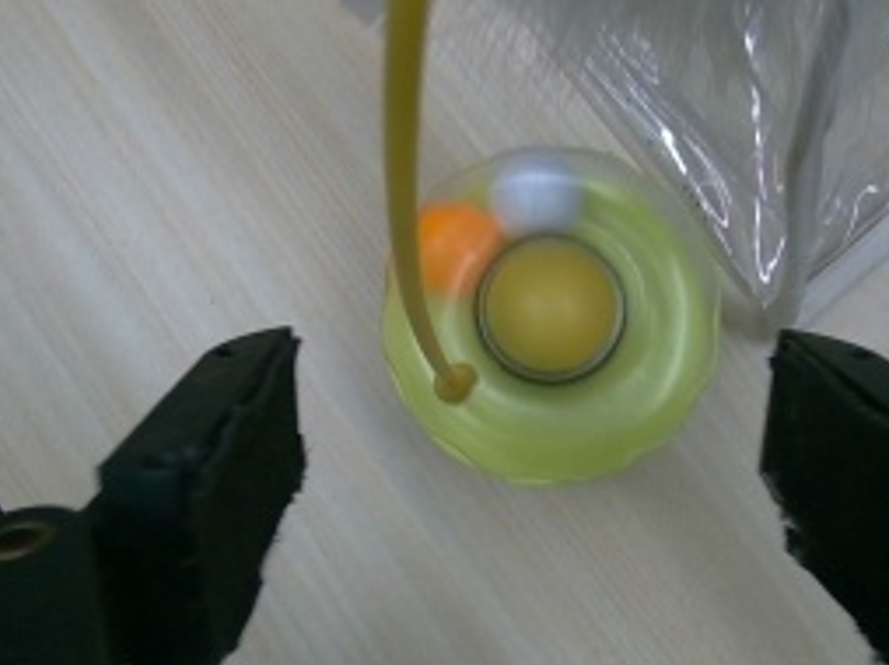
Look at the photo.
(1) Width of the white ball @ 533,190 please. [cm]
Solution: Roughly 2.2 cm.
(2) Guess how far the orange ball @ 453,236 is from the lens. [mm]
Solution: I'd estimate 189 mm.
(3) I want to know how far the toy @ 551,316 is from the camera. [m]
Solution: It's 0.180 m away.
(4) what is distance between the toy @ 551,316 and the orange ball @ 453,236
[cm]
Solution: Straight line: 3.2 cm.
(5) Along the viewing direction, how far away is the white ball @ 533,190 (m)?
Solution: That's 0.189 m.
